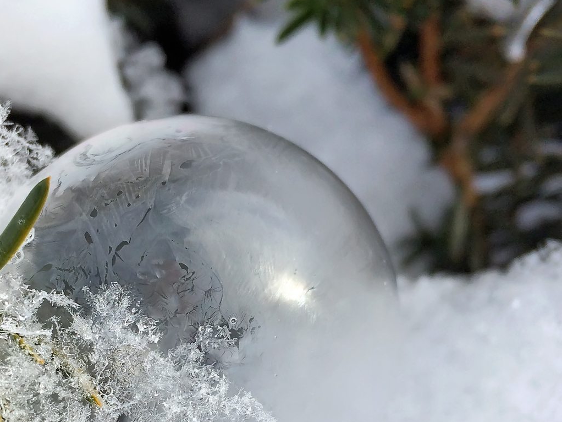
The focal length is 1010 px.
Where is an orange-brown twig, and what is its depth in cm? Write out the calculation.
Position in the image: (391, 86)
Edge pixels: (357, 37), (428, 134)
Span in pixels = sqrt((428 - 357)^2 + (134 - 37)^2) = 120 px
Actual span ≈ 1.9 cm
Distance from the camera = focal length * actual span / span in pixels = 1010 * 1.9 / 120 = 16.0 cm
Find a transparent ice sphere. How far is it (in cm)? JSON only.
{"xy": [232, 277], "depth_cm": 9.9}
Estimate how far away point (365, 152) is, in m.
0.165
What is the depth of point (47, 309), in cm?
10.1
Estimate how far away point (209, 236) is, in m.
0.100
